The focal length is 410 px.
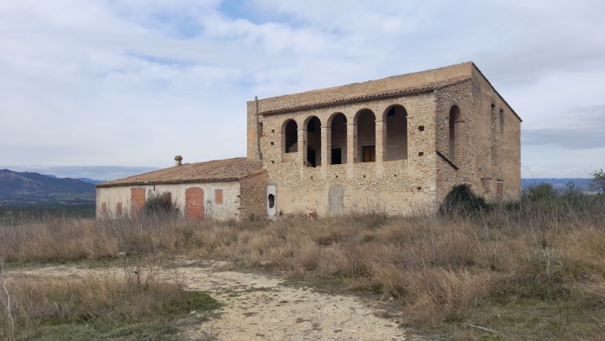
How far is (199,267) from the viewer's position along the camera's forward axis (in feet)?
33.3

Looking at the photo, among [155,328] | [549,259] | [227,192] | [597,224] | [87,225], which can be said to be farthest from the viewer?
[227,192]

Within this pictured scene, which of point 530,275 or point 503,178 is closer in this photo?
point 530,275

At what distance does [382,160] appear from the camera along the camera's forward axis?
17.3 metres

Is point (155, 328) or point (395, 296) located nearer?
point (155, 328)

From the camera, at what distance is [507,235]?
9.15 metres

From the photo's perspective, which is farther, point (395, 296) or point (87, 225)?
point (87, 225)

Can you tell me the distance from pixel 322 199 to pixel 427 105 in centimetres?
632

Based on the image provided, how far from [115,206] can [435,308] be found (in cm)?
2537

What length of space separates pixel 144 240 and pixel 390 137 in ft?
40.5

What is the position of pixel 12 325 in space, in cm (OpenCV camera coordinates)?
(-317, 169, 452)

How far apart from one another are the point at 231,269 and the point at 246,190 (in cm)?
1090

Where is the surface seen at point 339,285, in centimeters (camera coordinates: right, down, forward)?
(68, 214, 770)

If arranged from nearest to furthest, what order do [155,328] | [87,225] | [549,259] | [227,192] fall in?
[155,328] < [549,259] < [87,225] < [227,192]

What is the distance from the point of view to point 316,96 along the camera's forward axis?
22703mm

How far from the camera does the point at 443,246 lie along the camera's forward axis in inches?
306

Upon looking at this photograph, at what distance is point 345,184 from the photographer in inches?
722

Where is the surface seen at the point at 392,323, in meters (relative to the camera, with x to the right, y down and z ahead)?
(1.21, 2.05, 5.54)

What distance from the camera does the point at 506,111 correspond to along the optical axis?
22.0m

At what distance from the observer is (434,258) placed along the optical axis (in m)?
7.42

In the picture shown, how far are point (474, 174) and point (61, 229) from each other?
53.3 feet

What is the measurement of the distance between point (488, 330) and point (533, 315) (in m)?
0.87

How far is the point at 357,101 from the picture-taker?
1822 centimetres
